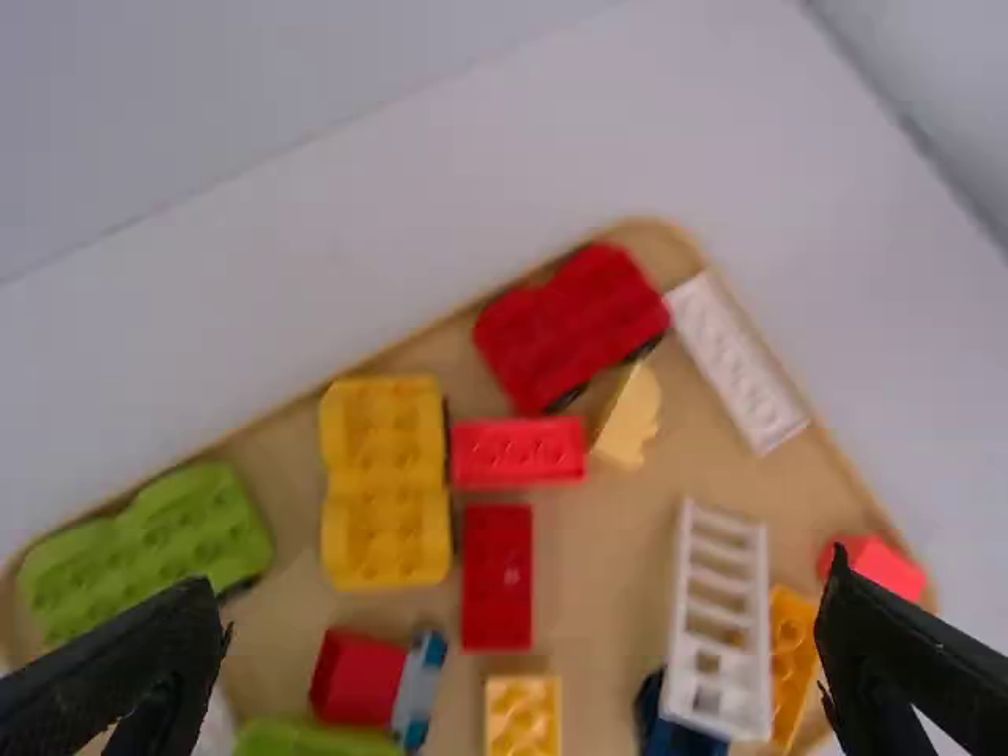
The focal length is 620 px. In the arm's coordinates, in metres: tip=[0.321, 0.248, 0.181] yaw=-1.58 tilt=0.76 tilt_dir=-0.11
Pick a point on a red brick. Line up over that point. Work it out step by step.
Red brick: pixel (500, 578)
Where the gripper would land: (479, 586)
Offset right in the picture ≈ 0.009 m
Offset up in the picture ≈ 0.003 m
Picture right, in the arm's axes = (cos(yaw), sin(yaw)) = (cos(-1.58), sin(-1.58)) = (-0.009, -1.000)
Picture up, in the arm's axes = (-sin(yaw), cos(yaw)) = (1.000, -0.009)
Move = offset right × picture right + offset up × picture up = 0.009 × (-0.009, -1.000) + 0.003 × (1.000, -0.009) = (0.003, -0.009) m
New position = tip + move = (0.321, 0.248) + (0.003, -0.009) = (0.324, 0.239) m
Length of the move = √(0.003² + (-0.009)²) = 0.009 m
Lined up already (within 0.02 m)? 0.009 < 0.02, so yes
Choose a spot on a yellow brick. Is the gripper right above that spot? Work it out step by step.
Yellow brick: pixel (520, 717)
Where the gripper would land: (479, 586)
Offset right in the picture ≈ 0.018 m
Offset up in the picture ≈ -0.053 m
Picture right, in the arm's axes = (cos(yaw), sin(yaw)) = (cos(-1.58), sin(-1.58)) = (-0.009, -1.000)
Picture up, in the arm's axes = (-sin(yaw), cos(yaw)) = (1.000, -0.009)
Move = offset right × picture right + offset up × picture up = 0.018 × (-0.009, -1.000) + (-0.053) × (1.000, -0.009) = (-0.053, -0.018) m
New position = tip + move = (0.321, 0.248) + (-0.053, -0.018) = (0.268, 0.230) m
Length of the move = √((-0.053)² + (-0.018)²) = 0.056 m
Lined up (within 0.02 m)? 0.056 ≥ 0.02, so no
